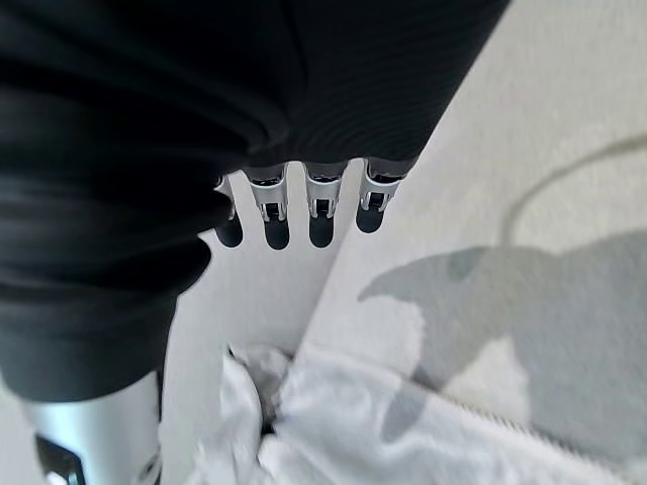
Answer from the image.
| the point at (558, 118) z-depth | 25.5 cm |
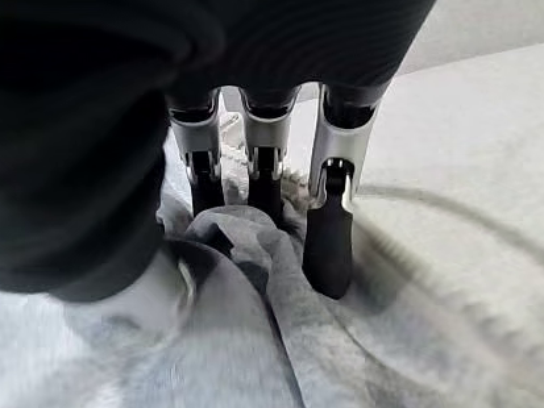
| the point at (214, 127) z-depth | 12.6 cm |
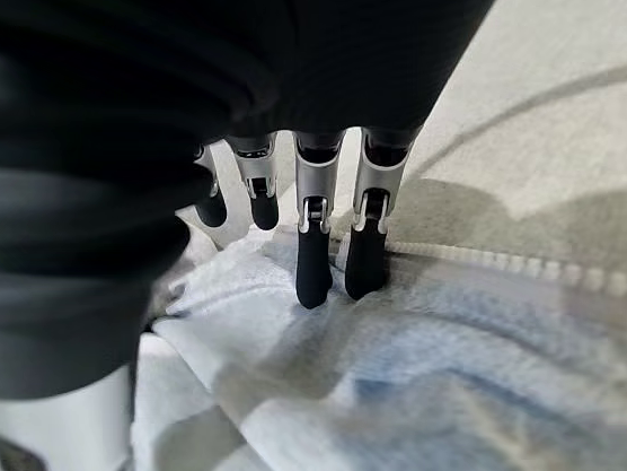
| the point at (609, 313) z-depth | 10.5 cm |
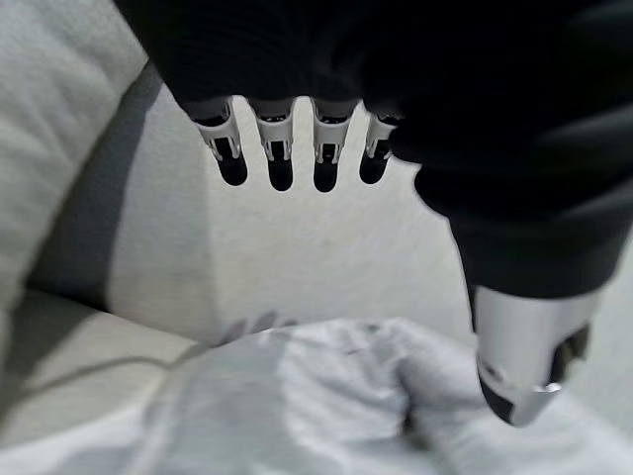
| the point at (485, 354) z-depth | 8.9 cm |
